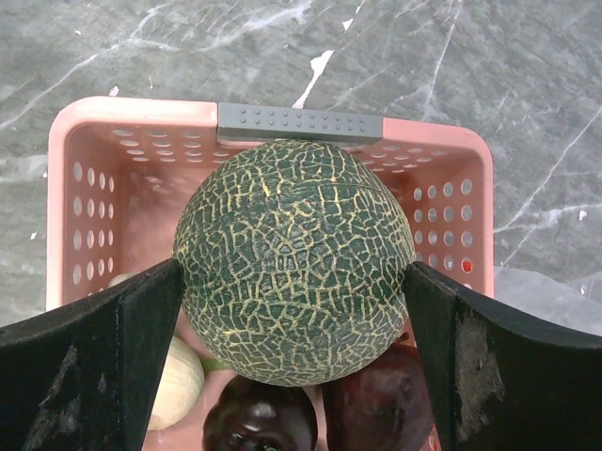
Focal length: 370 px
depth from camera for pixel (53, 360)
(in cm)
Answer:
7 centimetres from the camera.
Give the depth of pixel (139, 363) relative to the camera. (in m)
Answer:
0.11 metres or so.
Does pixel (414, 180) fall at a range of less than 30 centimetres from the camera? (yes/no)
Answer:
Yes.
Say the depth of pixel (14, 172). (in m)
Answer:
I'd say 0.21 metres.
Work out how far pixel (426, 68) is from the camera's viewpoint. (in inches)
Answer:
It's about 11 inches away.
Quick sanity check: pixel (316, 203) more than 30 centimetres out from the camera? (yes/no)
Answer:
No.
